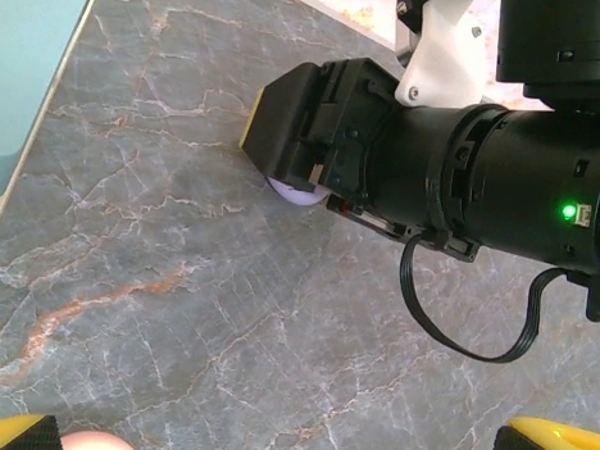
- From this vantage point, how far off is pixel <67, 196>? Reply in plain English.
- The camera sees pixel <67, 196> at a depth of 22.6 cm.
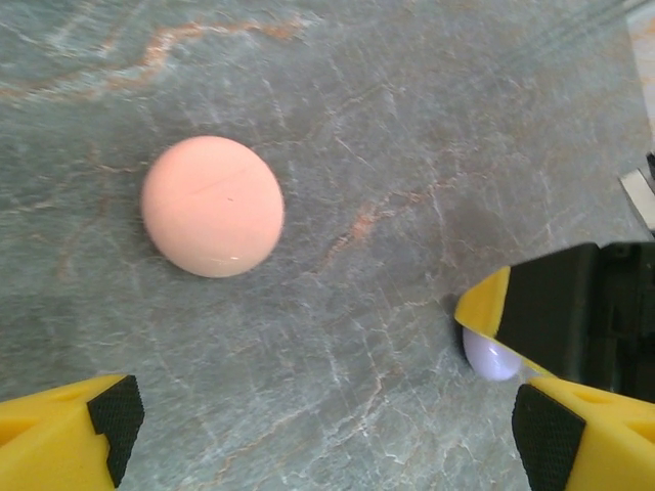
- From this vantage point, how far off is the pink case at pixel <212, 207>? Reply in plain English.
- The camera sees the pink case at pixel <212, 207> at a depth of 13.0 cm.
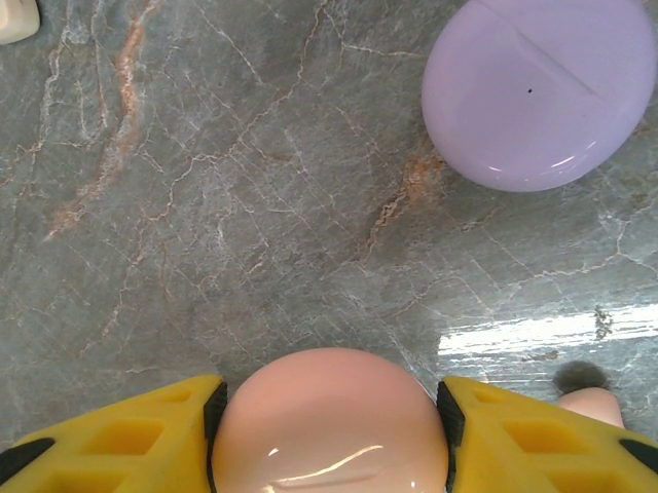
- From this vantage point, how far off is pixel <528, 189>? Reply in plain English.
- The camera sees pixel <528, 189> at a depth of 10.0 cm.
